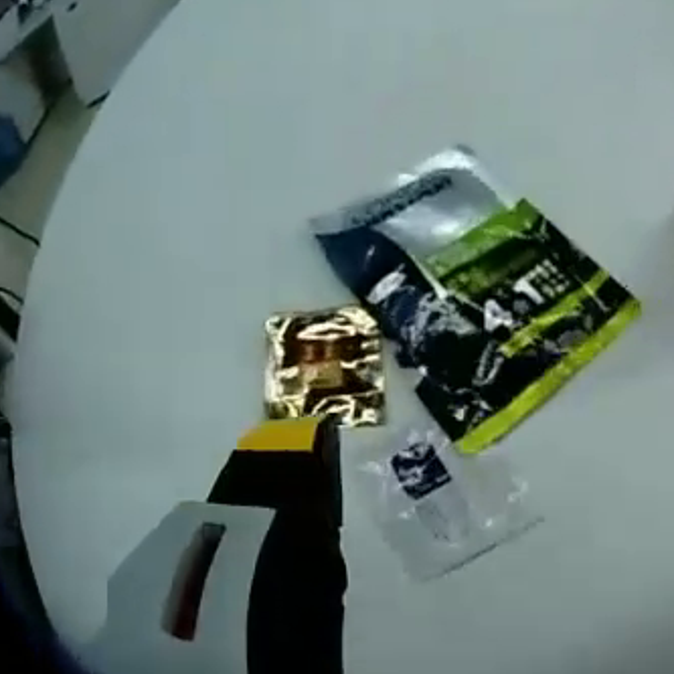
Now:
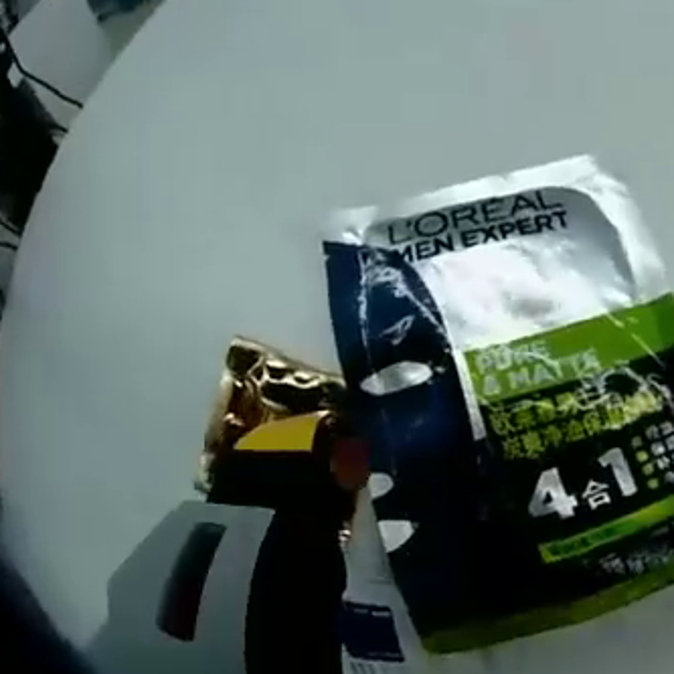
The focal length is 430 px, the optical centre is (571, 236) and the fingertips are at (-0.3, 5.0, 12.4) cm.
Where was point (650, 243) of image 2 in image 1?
[500, 182]
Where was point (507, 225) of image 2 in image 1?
[419, 194]
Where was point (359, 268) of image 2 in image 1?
[343, 242]
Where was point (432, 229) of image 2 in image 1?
[376, 209]
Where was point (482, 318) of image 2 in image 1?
[424, 240]
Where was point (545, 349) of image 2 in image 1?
[464, 243]
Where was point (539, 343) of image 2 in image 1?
[460, 242]
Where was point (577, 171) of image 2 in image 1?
[450, 157]
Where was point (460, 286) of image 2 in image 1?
[405, 229]
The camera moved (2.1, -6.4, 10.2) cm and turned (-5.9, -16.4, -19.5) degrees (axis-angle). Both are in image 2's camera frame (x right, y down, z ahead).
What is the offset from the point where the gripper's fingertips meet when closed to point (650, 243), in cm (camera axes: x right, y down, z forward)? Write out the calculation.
Match in image 1: (500, 182)
Lens distortion: small
Without the rotation = (500, 182) rotated by (5.9, 16.4, 19.5) degrees = (652, 137)
Disparity in y = 137 - 243 = -106 px
Pixels from centre = 137 - 236 = -99 px
Depth = (focal length * move down - pixels from centre * move ahead) / disparity = (430 * (-6.4) - (-99) * 10.2) / (-106) = (-2752 - (-1009.8)) / (-106) = -1742.2 / (-106) = 16.4 cm
Right of the camera = (x - centre x) * depth / focal length = (650 - 571) * 16.4 / 430 = 3.0 cm
Down from the camera = (y - centre y) * depth / focal length = (243 - 236) * 16.4 / 430 = 0.3 cm
Offset = (right, down, depth) - fingertips = (3.0, 0.3, 16.4) - (-0.3, 5.0, 12.4) = (3.3, -4.7, 4.0) cm
Would the fingertips close on that exact spot? no
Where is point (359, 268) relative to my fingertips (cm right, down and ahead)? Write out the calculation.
Match in image 1: (343, 242)
Lens distortion: too large to triangulate
Estimated depth ~ 13.8 cm
Right of the camera ~ -7.5 cm
Down from the camera ~ 1.1 cm
Offset = (right, down, depth) - fingertips = (-7.5, 1.1, 13.8) - (-0.3, 5.0, 12.4) = (-7.2, -3.9, 1.4) cm
Would the fingertips close on that exact spot? no
